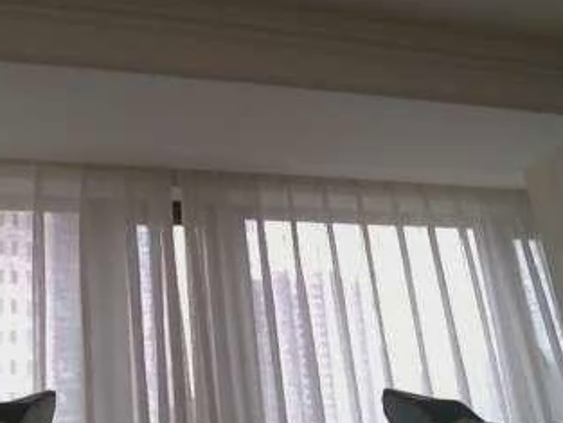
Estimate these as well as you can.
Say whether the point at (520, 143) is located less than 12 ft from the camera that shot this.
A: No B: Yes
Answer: B: Yes
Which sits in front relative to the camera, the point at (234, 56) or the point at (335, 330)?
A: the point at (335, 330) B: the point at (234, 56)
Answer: B: the point at (234, 56)
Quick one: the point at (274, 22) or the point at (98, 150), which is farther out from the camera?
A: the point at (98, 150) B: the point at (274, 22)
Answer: A: the point at (98, 150)
